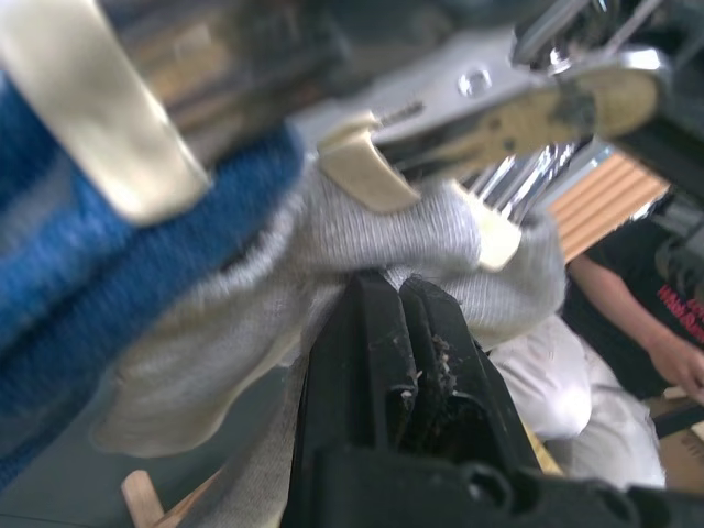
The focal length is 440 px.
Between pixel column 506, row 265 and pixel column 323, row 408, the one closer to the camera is pixel column 323, row 408.
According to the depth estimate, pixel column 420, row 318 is 7.7 centimeters from the camera.
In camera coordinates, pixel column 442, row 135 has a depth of 7.5 centimeters.
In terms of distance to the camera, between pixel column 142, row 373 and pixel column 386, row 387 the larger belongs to pixel column 142, row 373.
